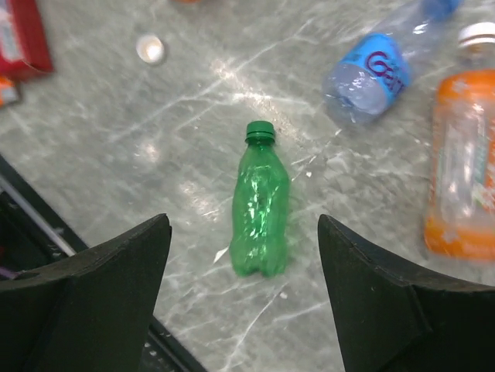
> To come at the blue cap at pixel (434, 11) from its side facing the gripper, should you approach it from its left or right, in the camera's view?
left
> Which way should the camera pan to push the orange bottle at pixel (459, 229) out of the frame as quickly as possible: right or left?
left
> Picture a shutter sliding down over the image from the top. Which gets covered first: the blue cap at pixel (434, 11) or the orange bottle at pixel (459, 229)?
the blue cap
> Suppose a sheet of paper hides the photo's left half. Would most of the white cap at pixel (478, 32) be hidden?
no
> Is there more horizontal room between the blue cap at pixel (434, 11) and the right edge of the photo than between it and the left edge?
no
